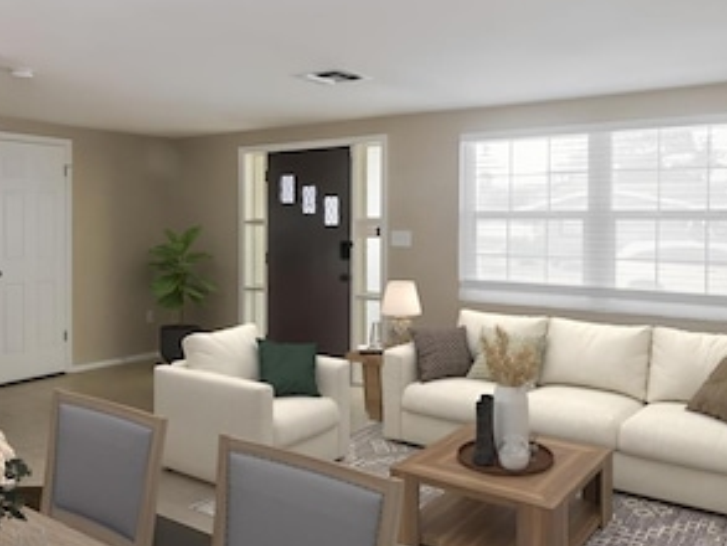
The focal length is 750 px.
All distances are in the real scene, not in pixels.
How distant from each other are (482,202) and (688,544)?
2.91 metres

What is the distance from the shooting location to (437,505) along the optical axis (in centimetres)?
388

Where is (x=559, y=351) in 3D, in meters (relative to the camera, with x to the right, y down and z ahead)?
(1.18, 0.48, 5.05)

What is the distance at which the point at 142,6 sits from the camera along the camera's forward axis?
2950 mm

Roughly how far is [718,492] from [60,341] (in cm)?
518

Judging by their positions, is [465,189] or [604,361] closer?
[604,361]

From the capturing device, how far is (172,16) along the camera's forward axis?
10.2ft

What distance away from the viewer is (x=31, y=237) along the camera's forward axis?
6.27 metres

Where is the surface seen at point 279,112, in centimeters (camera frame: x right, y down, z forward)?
(-70, -128, 595)

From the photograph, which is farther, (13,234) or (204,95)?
(13,234)

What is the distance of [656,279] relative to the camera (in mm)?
5393

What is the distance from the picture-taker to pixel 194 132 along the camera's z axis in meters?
7.14

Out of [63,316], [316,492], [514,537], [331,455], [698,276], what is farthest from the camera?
[63,316]

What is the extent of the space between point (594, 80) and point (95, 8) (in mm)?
3097

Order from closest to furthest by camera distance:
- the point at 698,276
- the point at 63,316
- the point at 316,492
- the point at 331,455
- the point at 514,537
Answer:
the point at 316,492
the point at 514,537
the point at 331,455
the point at 698,276
the point at 63,316

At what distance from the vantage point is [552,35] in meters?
3.71

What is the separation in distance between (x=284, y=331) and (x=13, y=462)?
555 cm

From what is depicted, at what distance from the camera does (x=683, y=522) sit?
3.95 metres

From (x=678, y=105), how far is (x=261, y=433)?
3.41 meters

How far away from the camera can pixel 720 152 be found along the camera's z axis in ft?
16.9

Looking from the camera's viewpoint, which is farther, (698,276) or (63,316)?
(63,316)

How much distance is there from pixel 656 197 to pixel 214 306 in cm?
405

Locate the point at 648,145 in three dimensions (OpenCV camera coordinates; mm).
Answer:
(1821, -852, 5346)
